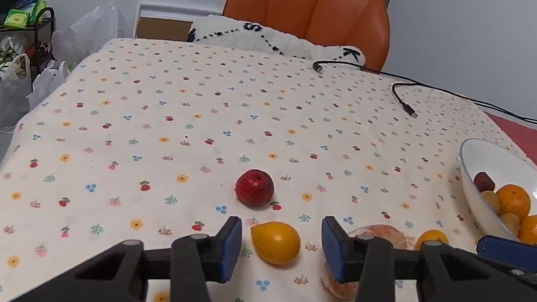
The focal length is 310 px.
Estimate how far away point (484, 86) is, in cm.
105.2
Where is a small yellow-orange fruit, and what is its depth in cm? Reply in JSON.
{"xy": [276, 242], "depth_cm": 16.7}
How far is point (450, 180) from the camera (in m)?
0.305
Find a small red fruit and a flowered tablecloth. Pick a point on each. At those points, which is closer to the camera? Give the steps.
Small red fruit: at (254, 186), depth ≈ 19.9 cm
Flowered tablecloth: at (161, 130), depth ≈ 24.6 cm
Depths: 19.9 < 24.6
Closer: small red fruit
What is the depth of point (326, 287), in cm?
16.7
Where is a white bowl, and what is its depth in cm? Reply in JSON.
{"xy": [490, 159], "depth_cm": 32.3}
